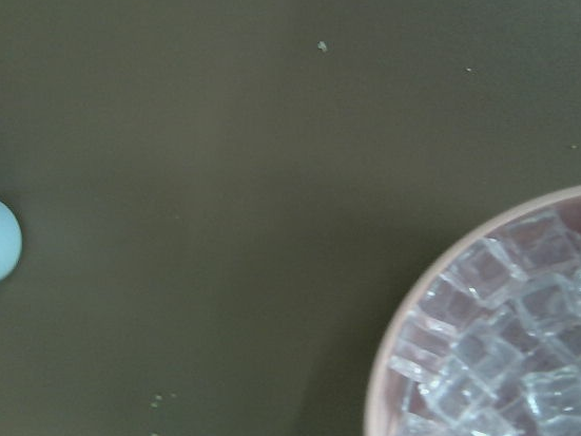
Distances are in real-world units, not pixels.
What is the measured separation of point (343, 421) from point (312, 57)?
21.7 centimetres

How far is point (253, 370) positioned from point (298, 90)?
172 mm

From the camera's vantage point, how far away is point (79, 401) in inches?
12.81

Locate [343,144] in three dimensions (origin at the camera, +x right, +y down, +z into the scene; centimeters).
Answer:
(3.1, -4.3, 28.4)

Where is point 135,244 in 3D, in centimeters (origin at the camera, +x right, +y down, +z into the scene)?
(-9.8, 1.7, 31.3)

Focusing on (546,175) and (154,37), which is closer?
(546,175)

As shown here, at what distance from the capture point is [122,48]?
12.12 inches

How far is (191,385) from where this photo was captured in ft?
1.016

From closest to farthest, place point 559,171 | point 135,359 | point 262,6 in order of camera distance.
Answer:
point 559,171 < point 262,6 < point 135,359

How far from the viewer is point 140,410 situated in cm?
31.7

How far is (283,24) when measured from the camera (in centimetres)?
28.8

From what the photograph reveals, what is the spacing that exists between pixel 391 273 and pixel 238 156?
0.377 feet

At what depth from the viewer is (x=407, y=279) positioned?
0.281 m

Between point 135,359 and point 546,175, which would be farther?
point 135,359

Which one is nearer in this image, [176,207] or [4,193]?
[176,207]

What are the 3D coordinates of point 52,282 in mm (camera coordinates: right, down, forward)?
(-157, 42, 325)

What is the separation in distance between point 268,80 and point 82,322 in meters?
0.196

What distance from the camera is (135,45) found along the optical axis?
306 mm

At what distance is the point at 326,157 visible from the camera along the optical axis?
0.287 metres

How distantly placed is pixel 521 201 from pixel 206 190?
0.183 metres

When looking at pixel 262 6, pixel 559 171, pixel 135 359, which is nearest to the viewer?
pixel 559 171

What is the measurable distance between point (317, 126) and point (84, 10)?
0.169 m

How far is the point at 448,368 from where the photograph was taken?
0.756ft
